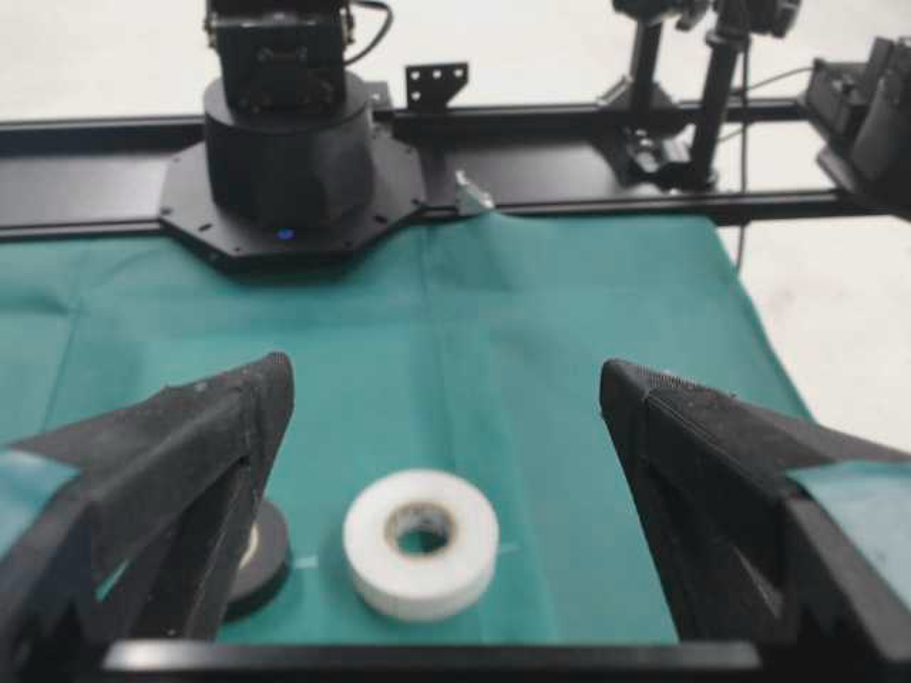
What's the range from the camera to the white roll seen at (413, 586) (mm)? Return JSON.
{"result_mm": 436}
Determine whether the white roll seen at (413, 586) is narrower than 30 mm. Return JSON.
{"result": false}
